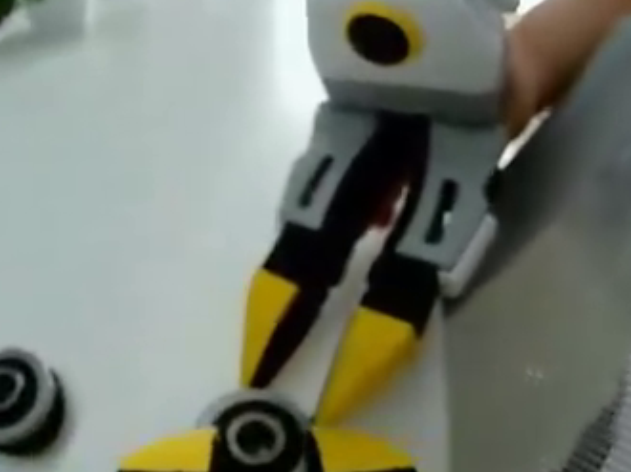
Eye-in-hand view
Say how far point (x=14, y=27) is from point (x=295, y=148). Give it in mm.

The segment joining point (x=14, y=27) and point (x=295, y=148) has a length of 915 millimeters.

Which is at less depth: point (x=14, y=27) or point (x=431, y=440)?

In the comparison between point (x=14, y=27) and point (x=431, y=440), the closer to the camera is point (x=431, y=440).

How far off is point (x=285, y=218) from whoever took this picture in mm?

The distance between the lens and point (x=285, y=218) is 167 millimeters.

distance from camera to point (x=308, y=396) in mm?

In camera coordinates, point (x=308, y=396) has a depth of 156 millimeters.

